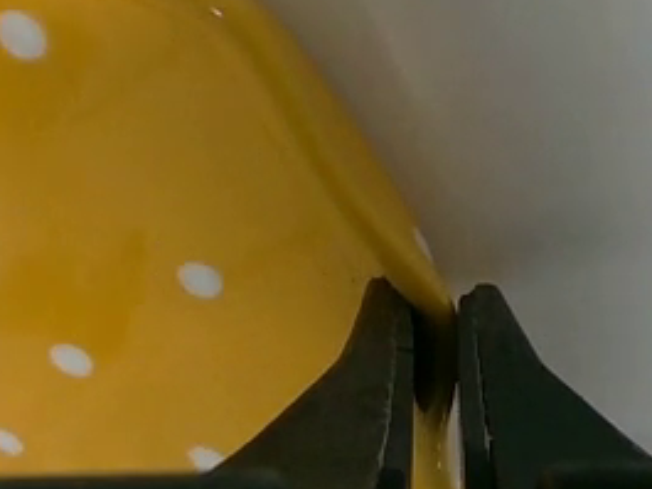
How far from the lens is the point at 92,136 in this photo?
0.148m

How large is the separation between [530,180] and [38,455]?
0.118m

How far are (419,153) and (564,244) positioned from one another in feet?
0.086

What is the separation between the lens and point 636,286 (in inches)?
5.69

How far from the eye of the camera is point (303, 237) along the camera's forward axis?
145 mm

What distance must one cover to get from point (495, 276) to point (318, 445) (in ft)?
0.237

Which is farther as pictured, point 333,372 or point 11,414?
point 11,414

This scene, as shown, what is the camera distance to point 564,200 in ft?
0.457

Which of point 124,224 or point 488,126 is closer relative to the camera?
point 488,126

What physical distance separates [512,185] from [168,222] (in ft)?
0.174

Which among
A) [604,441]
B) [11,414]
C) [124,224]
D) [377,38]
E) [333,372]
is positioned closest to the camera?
[604,441]

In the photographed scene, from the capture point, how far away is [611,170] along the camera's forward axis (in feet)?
0.438

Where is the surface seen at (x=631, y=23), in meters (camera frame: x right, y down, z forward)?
(0.039, -0.028, 0.119)

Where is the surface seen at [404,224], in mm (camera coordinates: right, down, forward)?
(12, -3, 140)

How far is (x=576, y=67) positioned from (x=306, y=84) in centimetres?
3.7

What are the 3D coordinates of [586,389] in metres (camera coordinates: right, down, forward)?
(0.044, 0.024, 0.161)

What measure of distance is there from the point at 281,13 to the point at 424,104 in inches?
0.93

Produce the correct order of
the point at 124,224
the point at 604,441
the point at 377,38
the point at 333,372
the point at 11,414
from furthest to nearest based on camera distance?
the point at 11,414 → the point at 124,224 → the point at 377,38 → the point at 333,372 → the point at 604,441

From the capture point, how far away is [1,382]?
0.194m

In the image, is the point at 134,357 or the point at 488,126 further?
the point at 134,357

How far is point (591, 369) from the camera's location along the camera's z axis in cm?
15.8

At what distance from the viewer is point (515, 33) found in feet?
0.411

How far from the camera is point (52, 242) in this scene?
0.542 ft
